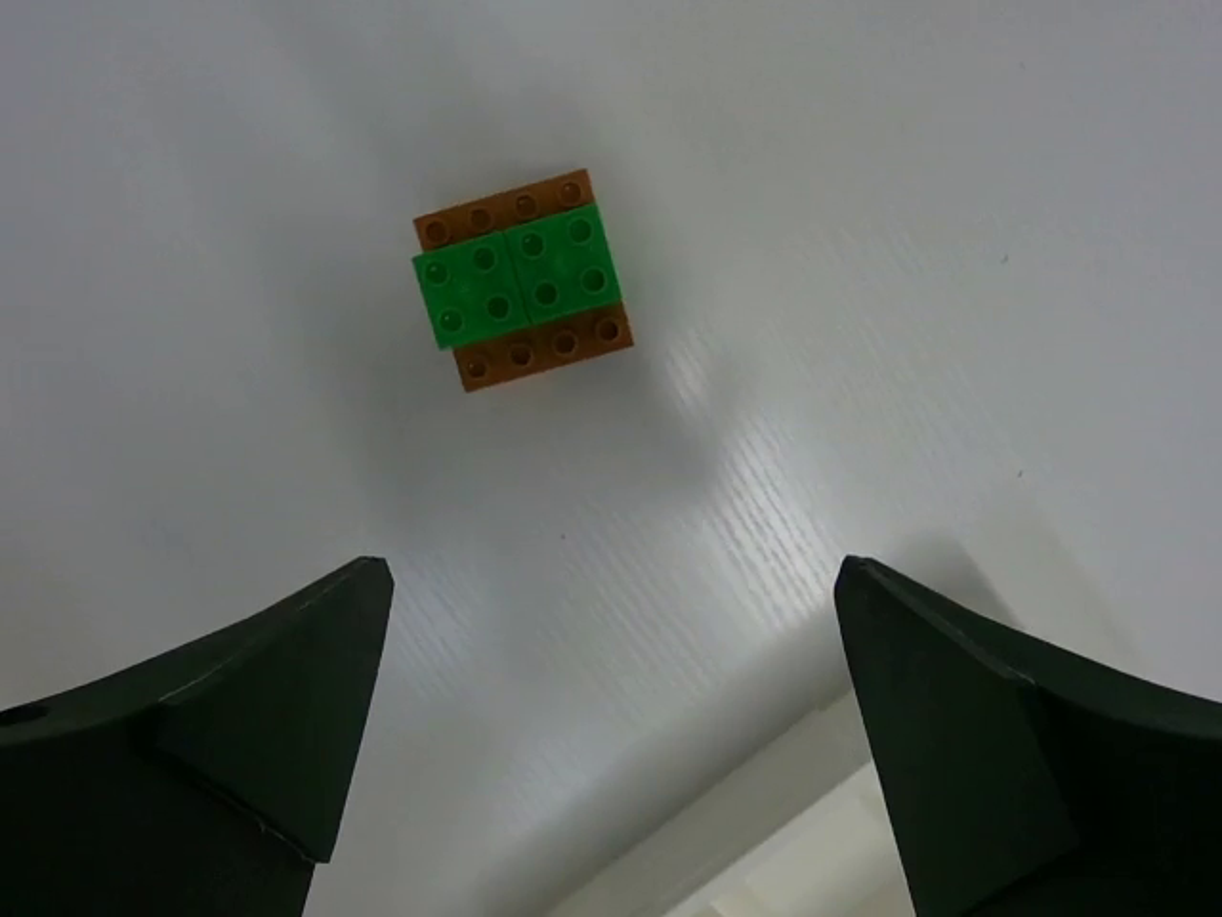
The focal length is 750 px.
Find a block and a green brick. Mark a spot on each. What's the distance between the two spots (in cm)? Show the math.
Block: at (596, 333), depth ≈ 26.0 cm
Green brick: at (468, 285), depth ≈ 24.4 cm
Gap in the image plane ≈ 4.3 cm
Depth gap = 26.0 - 24.4 = 1.6 cm
Straight-line distance = √(gap in the image plane² + depth gap²) = √(4.3² + 1.6²) = 4.6 cm
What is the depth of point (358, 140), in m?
0.280
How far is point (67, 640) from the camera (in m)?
0.309
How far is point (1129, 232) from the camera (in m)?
0.285
